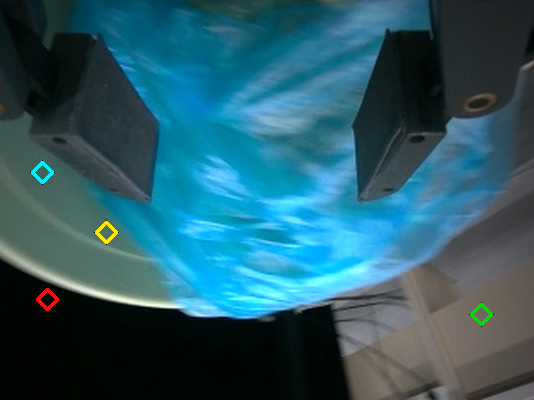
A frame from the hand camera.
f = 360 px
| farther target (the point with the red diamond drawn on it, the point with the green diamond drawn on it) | point with the green diamond drawn on it |
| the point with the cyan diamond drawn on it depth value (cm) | 22 |
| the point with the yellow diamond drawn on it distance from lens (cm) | 24 |
